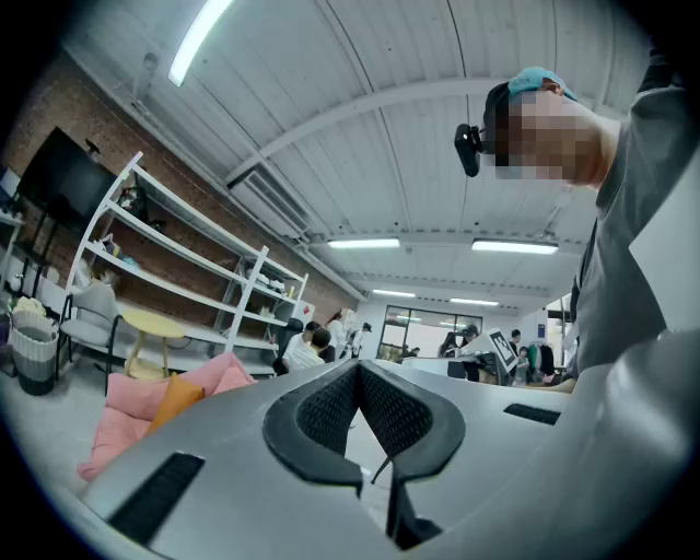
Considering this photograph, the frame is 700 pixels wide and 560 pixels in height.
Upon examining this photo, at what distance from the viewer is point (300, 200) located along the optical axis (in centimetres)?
225.1

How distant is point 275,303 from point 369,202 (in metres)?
2.595

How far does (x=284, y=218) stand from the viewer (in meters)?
2.532

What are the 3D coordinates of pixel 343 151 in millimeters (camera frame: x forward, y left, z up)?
(1541, 90, 1401)

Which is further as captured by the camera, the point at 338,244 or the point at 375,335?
the point at 375,335

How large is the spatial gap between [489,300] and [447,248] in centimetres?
268.1

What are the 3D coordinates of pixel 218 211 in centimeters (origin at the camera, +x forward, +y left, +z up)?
(206.7, 210.2, 106.5)

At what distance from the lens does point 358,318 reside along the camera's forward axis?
649.7 cm

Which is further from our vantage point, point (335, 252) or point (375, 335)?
point (375, 335)

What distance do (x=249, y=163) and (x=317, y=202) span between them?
1127mm

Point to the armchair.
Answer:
(116, 404)

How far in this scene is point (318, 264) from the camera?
3.852 metres

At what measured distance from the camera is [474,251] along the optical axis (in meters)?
2.513

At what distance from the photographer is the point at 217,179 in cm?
184.0

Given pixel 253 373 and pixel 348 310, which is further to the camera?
pixel 348 310

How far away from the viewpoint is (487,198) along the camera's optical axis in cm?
151.2

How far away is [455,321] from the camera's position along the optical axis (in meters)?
5.163

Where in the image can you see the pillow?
[176,399]

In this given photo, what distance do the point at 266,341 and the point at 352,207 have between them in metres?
2.772
